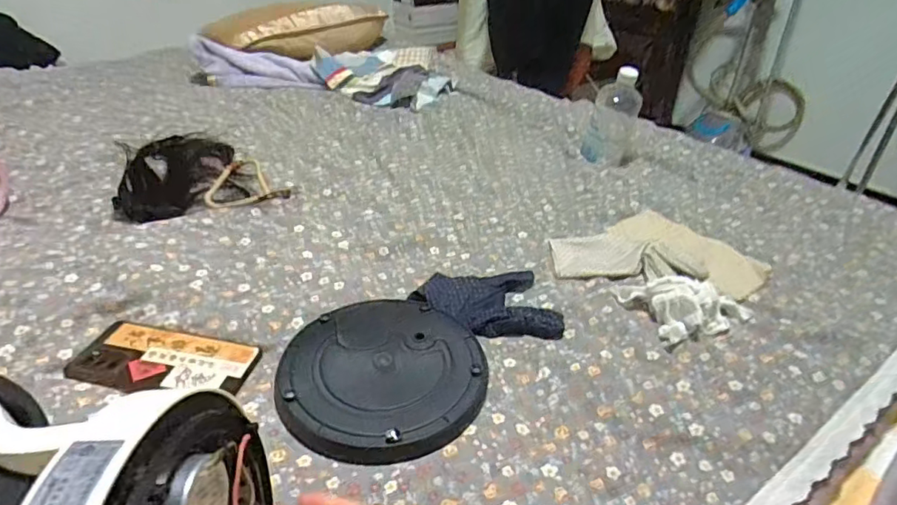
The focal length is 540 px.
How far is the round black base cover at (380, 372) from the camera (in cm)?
51.3
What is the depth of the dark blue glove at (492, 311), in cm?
60.9
